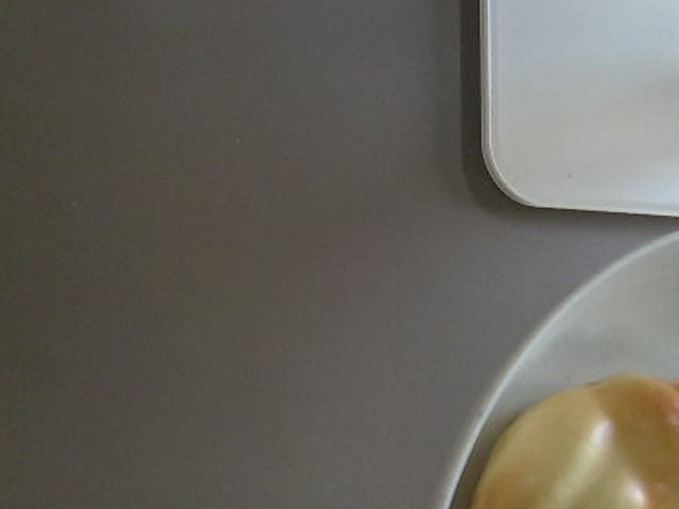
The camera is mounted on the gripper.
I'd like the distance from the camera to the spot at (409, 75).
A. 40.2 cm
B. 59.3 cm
A. 40.2 cm
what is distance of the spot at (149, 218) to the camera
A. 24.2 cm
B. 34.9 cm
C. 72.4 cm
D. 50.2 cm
B. 34.9 cm
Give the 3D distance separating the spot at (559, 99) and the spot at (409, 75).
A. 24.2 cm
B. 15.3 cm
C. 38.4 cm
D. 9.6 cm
D. 9.6 cm
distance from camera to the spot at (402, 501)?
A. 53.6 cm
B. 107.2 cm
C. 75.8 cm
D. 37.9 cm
D. 37.9 cm
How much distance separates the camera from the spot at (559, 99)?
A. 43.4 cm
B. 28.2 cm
A. 43.4 cm
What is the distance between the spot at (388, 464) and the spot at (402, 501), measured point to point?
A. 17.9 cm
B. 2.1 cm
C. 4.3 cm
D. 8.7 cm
B. 2.1 cm
